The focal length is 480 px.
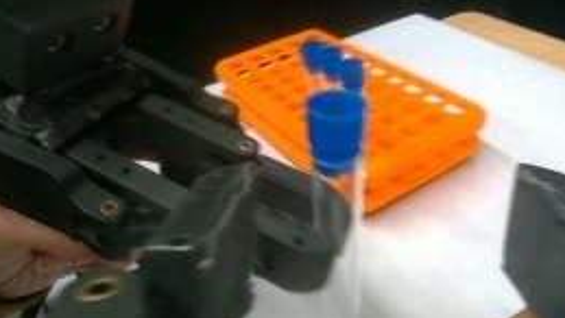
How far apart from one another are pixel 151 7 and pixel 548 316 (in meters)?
1.171

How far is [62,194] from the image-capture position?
0.482 ft

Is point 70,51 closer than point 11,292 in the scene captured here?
Yes

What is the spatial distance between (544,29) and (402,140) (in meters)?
1.419

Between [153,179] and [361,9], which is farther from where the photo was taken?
[361,9]

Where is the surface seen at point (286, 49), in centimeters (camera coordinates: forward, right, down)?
(49.0, 0.6, -11.2)

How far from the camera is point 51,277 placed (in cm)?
22.6

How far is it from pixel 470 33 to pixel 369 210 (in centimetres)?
39.2

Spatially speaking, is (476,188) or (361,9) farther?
(361,9)

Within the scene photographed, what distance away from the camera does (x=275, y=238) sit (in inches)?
5.45

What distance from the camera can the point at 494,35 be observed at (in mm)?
586

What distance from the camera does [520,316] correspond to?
0.161m

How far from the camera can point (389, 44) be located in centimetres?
56.7

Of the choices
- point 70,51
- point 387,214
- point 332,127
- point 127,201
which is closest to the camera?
point 332,127

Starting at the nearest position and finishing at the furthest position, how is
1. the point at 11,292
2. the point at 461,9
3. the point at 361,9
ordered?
the point at 11,292 < the point at 361,9 < the point at 461,9

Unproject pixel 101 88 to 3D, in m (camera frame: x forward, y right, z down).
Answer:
(0.181, -0.065, -0.026)

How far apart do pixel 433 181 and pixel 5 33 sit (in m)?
0.287

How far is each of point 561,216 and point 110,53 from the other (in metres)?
0.168

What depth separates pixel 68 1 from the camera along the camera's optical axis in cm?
16.1

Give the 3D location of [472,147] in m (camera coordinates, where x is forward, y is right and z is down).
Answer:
(0.353, 0.147, -0.009)

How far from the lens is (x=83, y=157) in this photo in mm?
156

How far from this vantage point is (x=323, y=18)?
4.584ft

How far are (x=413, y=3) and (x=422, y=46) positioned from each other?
3.647ft
